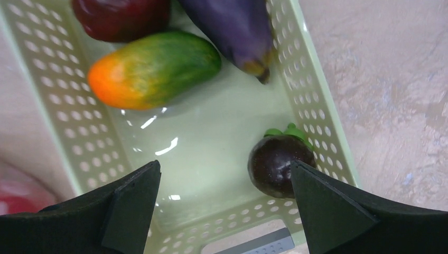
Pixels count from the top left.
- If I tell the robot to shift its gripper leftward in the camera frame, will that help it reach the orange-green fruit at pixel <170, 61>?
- Yes.
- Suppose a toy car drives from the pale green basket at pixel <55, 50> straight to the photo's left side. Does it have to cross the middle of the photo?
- No.
